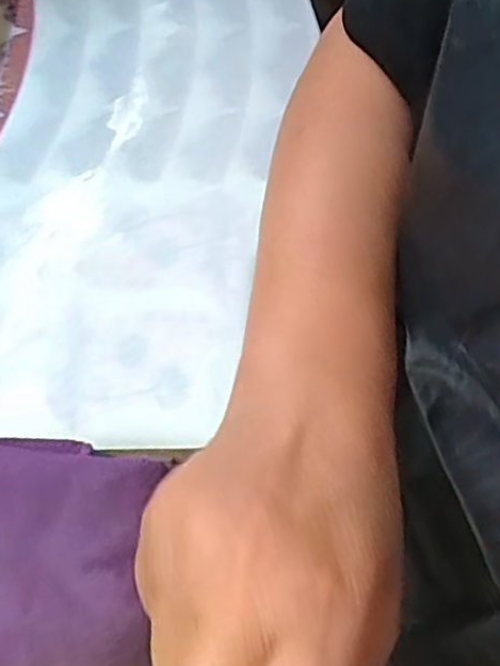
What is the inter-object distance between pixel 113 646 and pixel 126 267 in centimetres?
22.1

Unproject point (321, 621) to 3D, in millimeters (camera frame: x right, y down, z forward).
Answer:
(19, 74, 186)

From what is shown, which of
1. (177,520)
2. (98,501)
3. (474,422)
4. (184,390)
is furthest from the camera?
(184,390)

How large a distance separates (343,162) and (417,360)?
94mm

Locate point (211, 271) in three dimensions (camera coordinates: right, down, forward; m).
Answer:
(-0.024, -0.041, 0.446)

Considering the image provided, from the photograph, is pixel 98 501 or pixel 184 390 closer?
pixel 98 501

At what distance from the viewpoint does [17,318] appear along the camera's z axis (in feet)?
1.444

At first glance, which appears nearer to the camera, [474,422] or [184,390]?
[474,422]

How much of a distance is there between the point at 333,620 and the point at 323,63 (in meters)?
0.267

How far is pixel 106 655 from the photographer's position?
0.325 meters

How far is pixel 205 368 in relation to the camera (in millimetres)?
421

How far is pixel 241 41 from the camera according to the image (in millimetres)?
524

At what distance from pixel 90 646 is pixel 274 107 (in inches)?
14.32

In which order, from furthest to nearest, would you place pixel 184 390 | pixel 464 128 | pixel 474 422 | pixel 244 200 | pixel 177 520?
1. pixel 244 200
2. pixel 184 390
3. pixel 474 422
4. pixel 464 128
5. pixel 177 520

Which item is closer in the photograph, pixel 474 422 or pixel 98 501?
pixel 474 422

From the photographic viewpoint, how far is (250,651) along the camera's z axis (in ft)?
0.599

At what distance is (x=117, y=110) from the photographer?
501 mm

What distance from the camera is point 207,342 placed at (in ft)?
1.401

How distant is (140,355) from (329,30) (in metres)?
0.219

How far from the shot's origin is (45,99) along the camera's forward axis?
1.688ft

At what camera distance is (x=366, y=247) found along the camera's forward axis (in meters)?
0.280

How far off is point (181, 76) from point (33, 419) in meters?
0.266

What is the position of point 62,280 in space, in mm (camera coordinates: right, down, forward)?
(-120, -35, 453)
